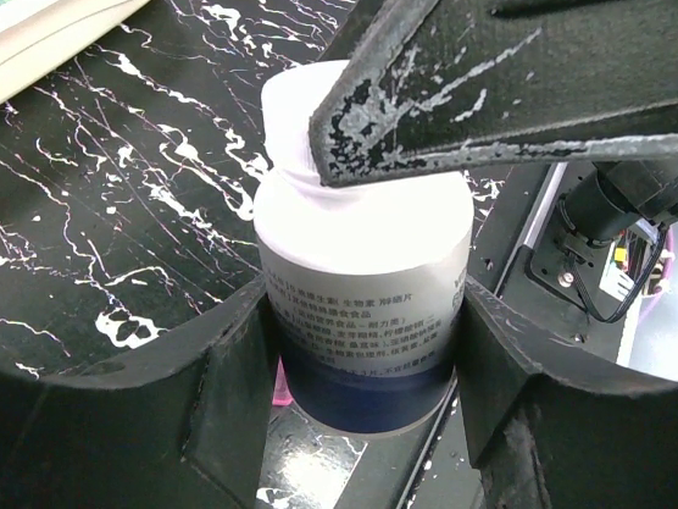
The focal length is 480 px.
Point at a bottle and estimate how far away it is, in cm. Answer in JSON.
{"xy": [363, 261], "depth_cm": 9.1}
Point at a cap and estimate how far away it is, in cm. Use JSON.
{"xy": [293, 93], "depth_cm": 9.3}
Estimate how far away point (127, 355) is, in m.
0.080
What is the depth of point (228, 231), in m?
0.381
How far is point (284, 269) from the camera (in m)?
0.098
